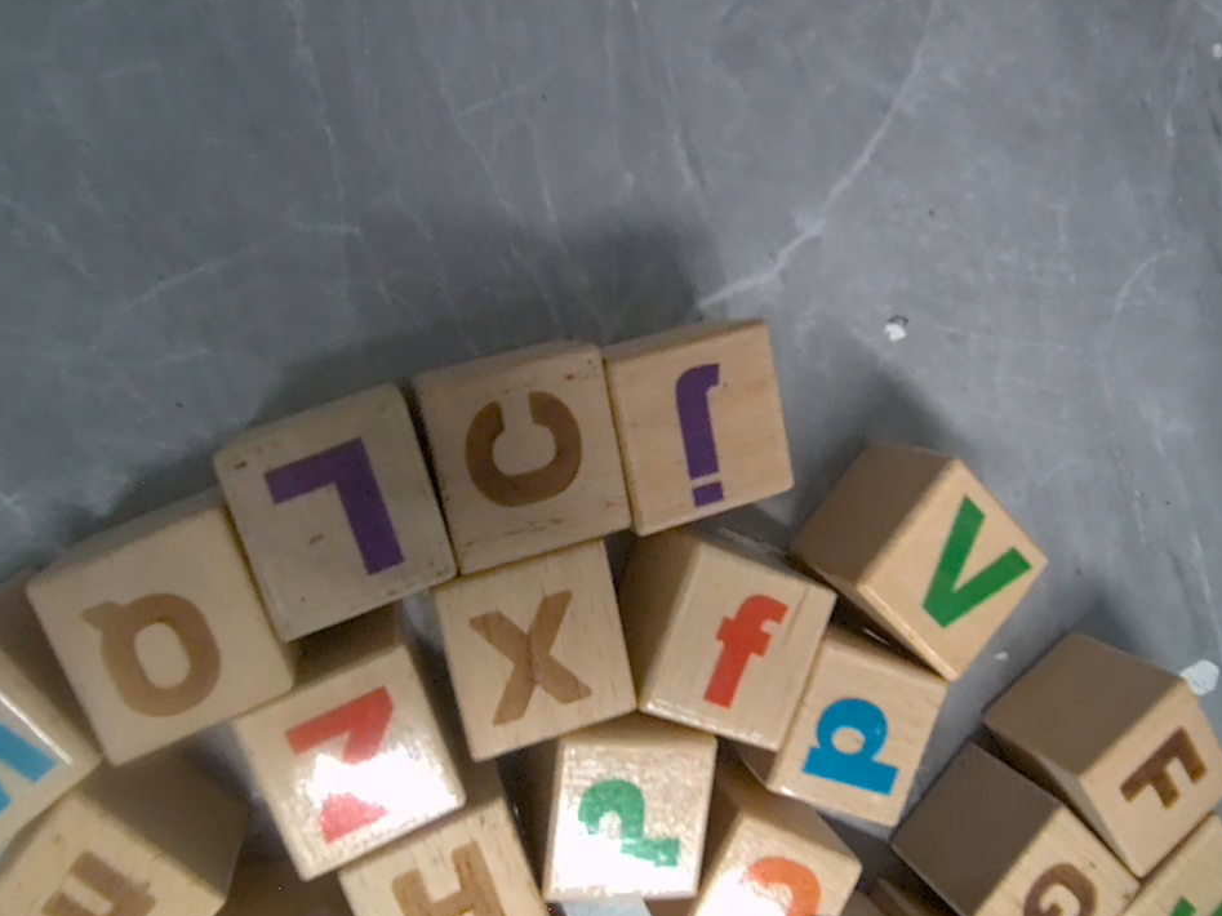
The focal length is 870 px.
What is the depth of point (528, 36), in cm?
15.7
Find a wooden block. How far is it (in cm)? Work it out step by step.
Pixel: (330, 498)
Edges: (301, 414), (371, 609)
Apparent size = √((371 − 301)² + (609 − 414)²) = 207 px
Actual size ≈ 3.0 cm
Depth = focal length × actual size / apparent size = 870 × 3.0 / 207 = 12.6 cm
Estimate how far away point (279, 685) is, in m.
0.14
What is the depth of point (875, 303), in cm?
17.9
